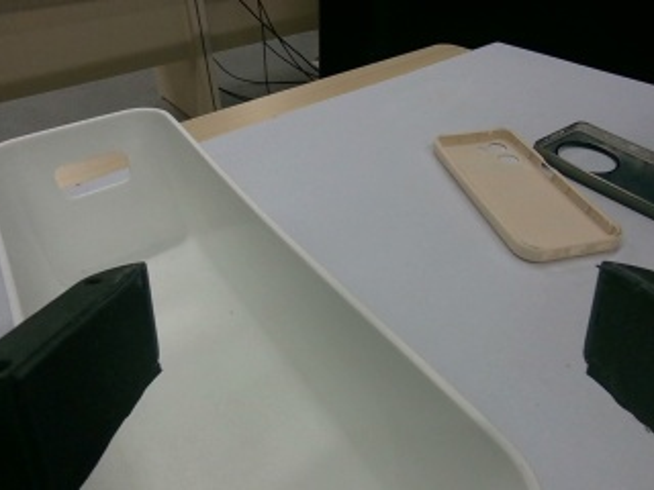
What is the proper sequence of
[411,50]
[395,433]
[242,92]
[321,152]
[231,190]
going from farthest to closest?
[242,92], [411,50], [321,152], [231,190], [395,433]

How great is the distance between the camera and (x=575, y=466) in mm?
196

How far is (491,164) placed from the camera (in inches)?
15.48

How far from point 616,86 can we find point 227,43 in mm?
1456

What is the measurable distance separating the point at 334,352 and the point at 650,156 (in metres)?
0.379

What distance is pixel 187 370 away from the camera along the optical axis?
236 millimetres

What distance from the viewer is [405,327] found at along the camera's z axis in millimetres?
257

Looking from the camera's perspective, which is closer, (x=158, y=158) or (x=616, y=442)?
(x=616, y=442)

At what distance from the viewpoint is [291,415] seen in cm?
21.6

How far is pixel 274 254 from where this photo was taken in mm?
188

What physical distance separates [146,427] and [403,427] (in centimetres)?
13.0

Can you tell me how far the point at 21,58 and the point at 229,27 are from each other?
2.213 ft

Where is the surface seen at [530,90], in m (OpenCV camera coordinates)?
(0.240, -0.182, 0.516)

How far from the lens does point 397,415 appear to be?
0.153 meters

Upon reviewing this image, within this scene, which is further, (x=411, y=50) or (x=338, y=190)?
(x=411, y=50)

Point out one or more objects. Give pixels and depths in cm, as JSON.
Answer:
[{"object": "bin", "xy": [311, 297], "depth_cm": 17.4}]

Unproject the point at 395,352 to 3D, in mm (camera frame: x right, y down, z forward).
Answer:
(21, 33, 137)

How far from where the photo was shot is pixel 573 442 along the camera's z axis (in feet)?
0.672
